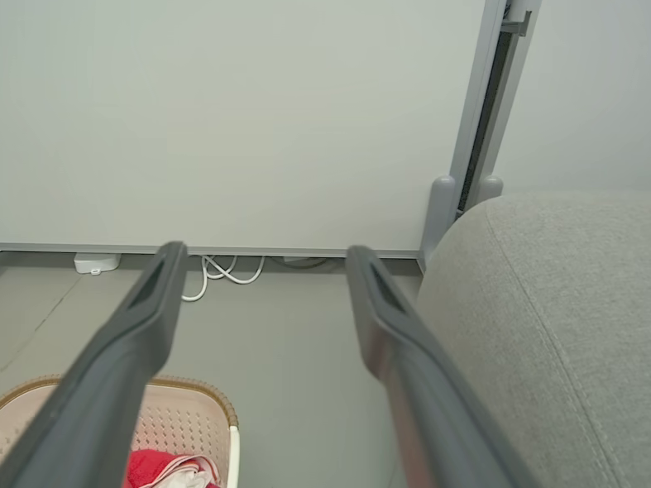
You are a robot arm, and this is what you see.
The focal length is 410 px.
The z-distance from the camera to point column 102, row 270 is 0.838m.
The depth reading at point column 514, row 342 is 0.321m.
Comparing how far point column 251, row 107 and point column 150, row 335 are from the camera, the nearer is point column 150, row 335.
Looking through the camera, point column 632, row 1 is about 0.584m away.
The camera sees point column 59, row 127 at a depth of 0.646m.
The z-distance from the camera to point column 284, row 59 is 0.609m.
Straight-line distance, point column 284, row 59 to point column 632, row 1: 0.490m.
